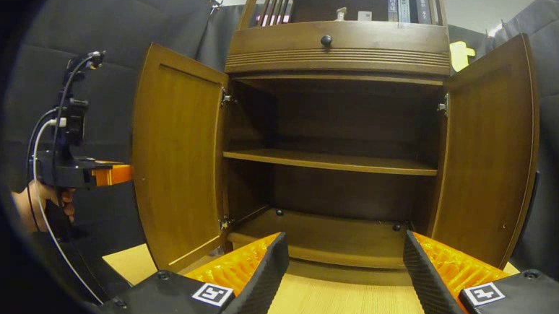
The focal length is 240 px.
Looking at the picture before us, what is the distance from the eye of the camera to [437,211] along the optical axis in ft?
1.336

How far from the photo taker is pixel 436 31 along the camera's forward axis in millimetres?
354

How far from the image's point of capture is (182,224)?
1.568 feet

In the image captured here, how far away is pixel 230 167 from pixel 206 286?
56.9 cm

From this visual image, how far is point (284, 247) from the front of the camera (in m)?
0.150

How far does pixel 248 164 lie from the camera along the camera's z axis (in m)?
0.731

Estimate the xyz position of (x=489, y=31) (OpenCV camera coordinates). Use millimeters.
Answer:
(1193, -870, 750)

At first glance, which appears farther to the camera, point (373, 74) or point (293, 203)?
point (293, 203)

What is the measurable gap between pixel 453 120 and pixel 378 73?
192 mm

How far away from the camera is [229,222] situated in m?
0.643

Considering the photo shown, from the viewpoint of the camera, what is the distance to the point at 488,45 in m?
0.797

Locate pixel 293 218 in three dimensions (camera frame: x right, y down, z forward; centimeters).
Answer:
(4.1, 24.6, 79.8)

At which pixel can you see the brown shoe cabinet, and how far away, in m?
(338, 58), 0.432 m

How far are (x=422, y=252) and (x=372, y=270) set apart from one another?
57.0 centimetres

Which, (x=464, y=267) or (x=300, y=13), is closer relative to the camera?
(x=464, y=267)

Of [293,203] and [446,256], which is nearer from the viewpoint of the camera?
[446,256]

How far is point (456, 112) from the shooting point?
334mm

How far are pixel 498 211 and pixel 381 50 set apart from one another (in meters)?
0.411
